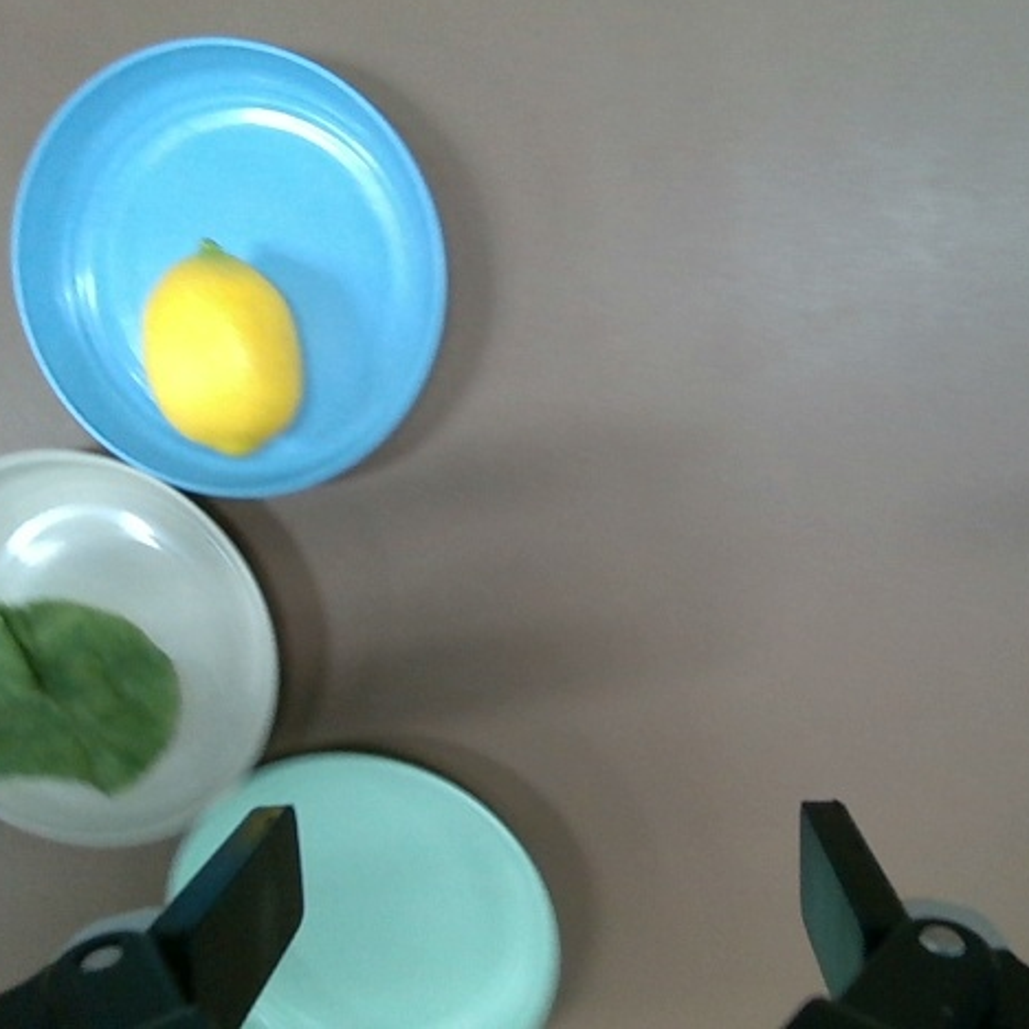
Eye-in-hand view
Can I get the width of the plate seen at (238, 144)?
0.197 metres.
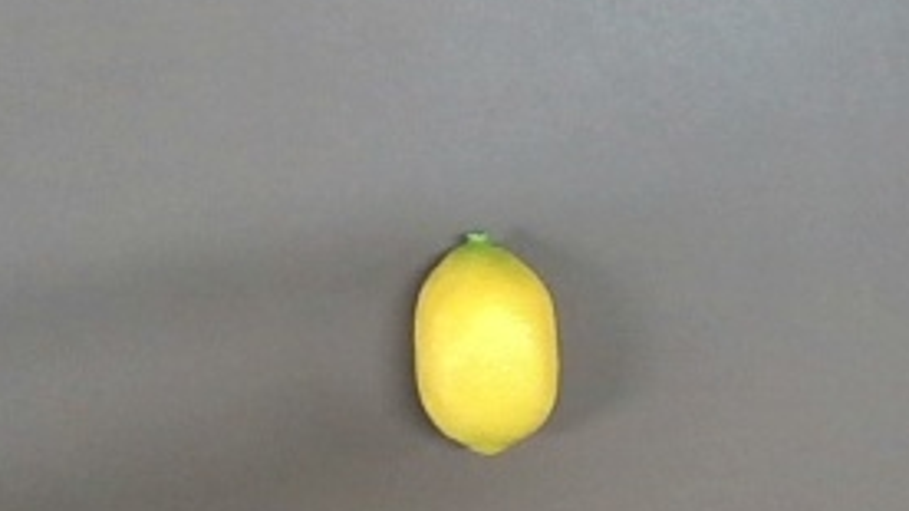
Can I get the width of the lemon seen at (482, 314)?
0.057 metres.
